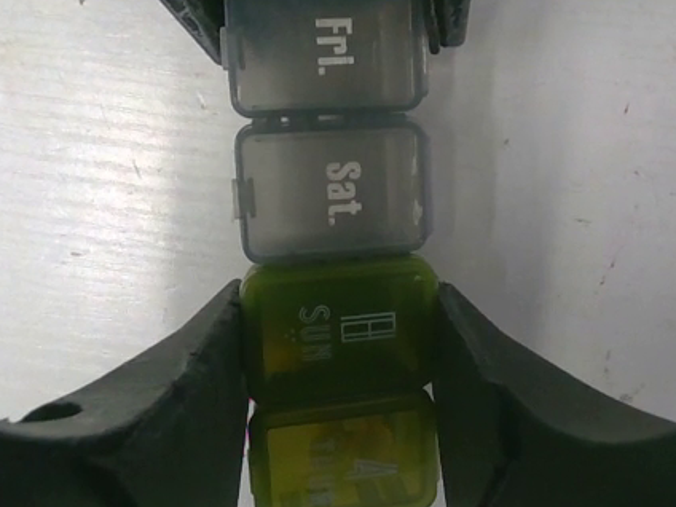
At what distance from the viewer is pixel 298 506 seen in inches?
5.17

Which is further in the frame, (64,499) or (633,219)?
(633,219)

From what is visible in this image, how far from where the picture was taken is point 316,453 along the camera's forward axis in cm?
13.0

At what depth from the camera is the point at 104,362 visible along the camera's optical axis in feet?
0.524

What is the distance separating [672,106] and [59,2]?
0.146m

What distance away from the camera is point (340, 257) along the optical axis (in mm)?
128

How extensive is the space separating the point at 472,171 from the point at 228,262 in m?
0.063

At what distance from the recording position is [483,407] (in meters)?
0.090

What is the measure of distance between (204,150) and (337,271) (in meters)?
0.048

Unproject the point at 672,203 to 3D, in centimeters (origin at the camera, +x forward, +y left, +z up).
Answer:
(14.8, -8.1, 1.2)

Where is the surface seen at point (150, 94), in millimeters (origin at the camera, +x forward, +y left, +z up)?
(146, 44, 38)

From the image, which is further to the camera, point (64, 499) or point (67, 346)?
point (67, 346)

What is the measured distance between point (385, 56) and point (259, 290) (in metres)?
0.052

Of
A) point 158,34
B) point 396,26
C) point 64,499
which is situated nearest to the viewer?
point 64,499

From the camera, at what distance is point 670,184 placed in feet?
0.481

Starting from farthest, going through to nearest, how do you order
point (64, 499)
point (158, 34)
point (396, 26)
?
1. point (158, 34)
2. point (396, 26)
3. point (64, 499)

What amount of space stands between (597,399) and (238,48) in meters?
0.087

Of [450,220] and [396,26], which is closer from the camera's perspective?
[396,26]

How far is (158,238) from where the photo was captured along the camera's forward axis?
153 mm

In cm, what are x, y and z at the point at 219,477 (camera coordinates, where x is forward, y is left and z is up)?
(10.4, 1.9, -3.7)

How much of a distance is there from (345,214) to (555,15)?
0.229 ft

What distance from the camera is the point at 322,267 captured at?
127 mm

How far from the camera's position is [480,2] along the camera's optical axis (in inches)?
5.51
